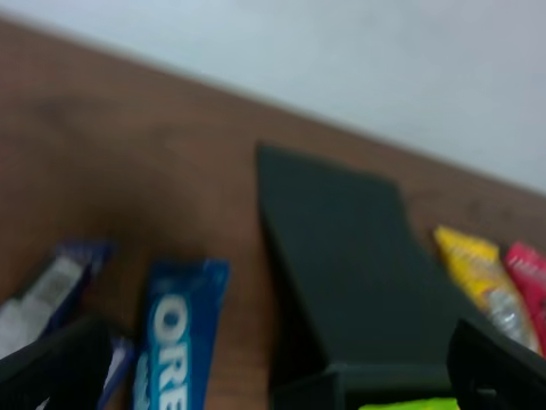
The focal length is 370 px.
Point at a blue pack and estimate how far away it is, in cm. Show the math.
Location: (187, 285)
Opposite edges: (143, 330), (214, 339)
Apparent span = √((214 − 143)² + (339 − 330)²) = 72 px
True span ≈ 4.3 cm
Distance = focal length × true span / apparent span = 370 × 4.3 / 72 = 22.1 cm
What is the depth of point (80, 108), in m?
0.312
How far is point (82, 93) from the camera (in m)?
0.321
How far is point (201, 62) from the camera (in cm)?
40.0
